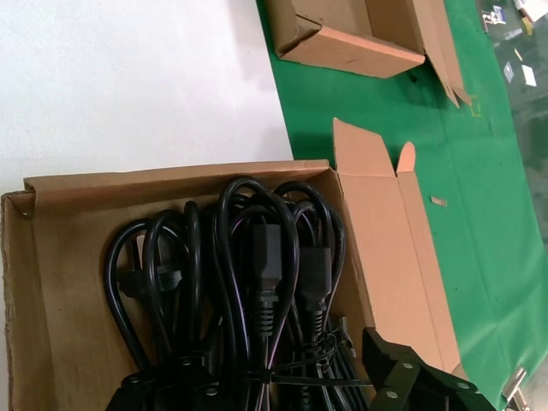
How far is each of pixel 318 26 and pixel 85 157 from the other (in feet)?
0.670

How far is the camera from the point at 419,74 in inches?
18.65

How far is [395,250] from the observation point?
342 millimetres

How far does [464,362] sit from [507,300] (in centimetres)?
16.2

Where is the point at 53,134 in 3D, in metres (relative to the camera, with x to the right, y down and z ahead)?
(-0.126, -0.042, 0.188)

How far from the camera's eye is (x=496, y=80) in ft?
2.076

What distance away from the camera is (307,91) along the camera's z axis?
329 millimetres

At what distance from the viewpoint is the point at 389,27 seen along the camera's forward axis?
1.330 feet

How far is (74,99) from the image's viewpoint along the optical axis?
198 millimetres

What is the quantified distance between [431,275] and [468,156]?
0.765 ft

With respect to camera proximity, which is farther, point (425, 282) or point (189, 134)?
point (425, 282)

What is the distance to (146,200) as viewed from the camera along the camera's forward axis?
199mm

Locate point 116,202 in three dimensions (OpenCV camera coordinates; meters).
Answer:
(-0.086, -0.003, 0.182)

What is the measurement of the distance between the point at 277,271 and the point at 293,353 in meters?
0.074

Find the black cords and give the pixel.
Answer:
(258,292)

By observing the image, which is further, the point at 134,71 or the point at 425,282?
the point at 425,282

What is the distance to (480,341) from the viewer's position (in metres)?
0.440

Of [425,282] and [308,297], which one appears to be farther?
[425,282]
